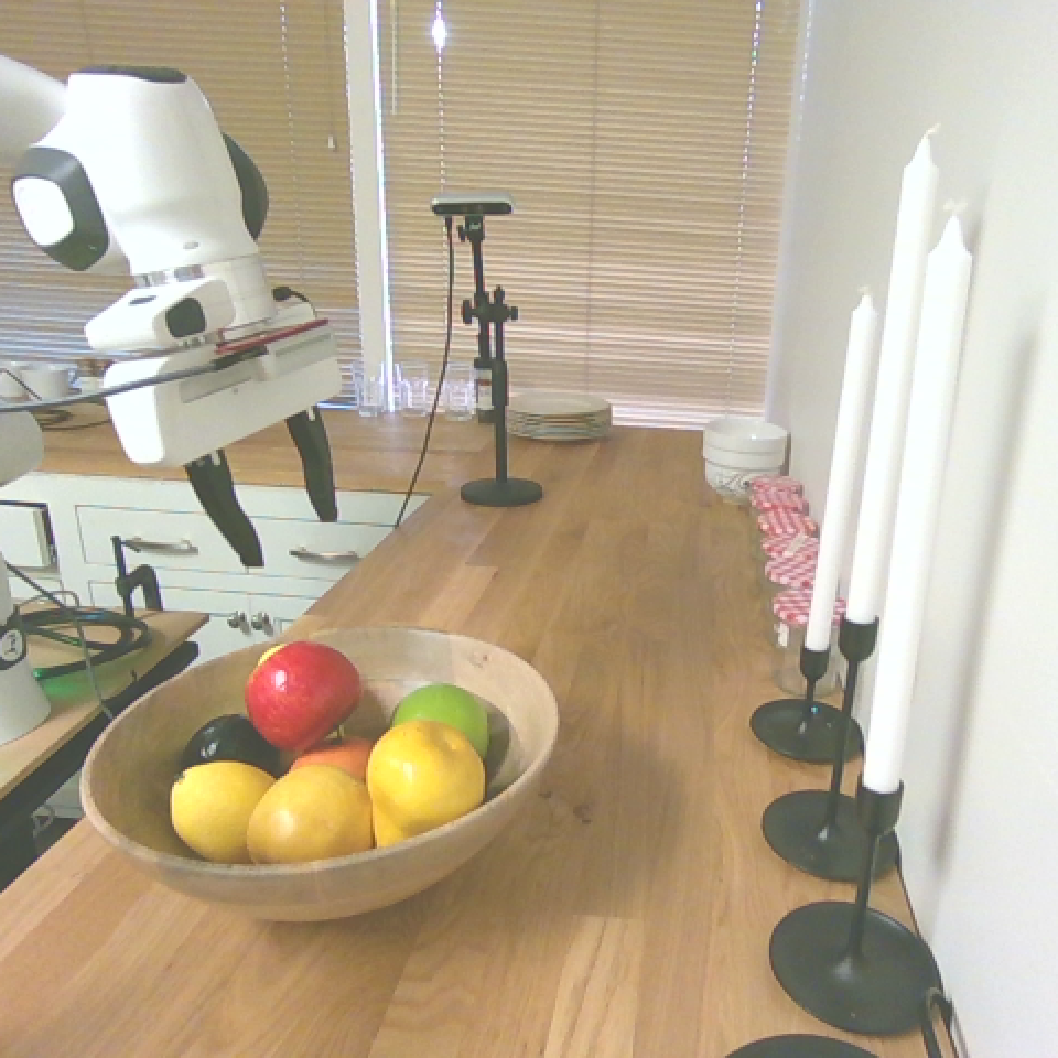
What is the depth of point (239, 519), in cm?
64.7
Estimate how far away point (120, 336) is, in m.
0.564
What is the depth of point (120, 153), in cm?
56.0
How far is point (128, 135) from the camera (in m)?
0.556
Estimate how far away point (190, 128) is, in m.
0.573
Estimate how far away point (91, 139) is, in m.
0.565
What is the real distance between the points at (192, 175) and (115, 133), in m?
0.048
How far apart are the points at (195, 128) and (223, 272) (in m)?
0.092
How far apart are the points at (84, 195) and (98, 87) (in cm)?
7.1
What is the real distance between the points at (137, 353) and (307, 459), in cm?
17.2
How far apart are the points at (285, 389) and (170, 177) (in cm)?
16.8
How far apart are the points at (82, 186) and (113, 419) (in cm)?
15.9
